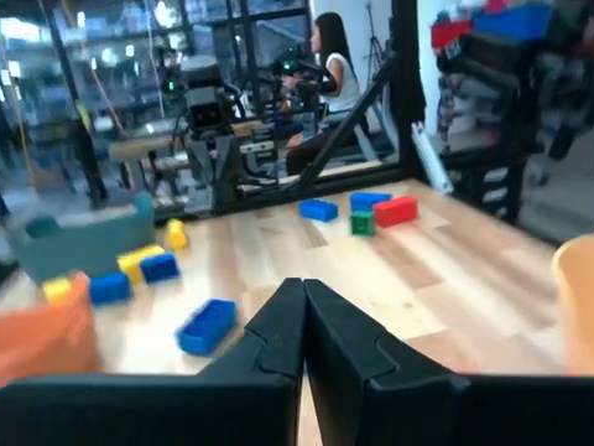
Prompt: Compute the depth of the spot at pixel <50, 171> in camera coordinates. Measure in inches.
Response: 117.9 inches

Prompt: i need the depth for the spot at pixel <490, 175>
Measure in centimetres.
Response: 98.1 centimetres

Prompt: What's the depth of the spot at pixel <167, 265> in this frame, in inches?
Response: 19.5 inches

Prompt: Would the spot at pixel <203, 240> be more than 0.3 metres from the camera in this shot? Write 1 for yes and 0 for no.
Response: 1

